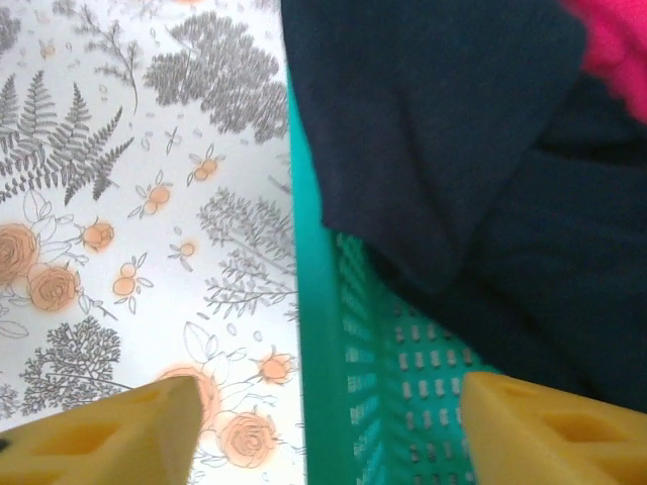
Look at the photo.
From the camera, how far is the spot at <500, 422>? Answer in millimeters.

The spot at <500, 422> sits about 74 mm away.

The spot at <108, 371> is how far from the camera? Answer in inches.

Looks like 8.6 in.

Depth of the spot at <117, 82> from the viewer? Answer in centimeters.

28.3 cm, roughly.

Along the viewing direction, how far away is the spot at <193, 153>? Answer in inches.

That's 10.4 in.

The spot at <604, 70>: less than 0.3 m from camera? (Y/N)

Y.

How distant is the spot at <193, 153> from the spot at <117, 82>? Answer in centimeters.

About 8.6 cm apart.

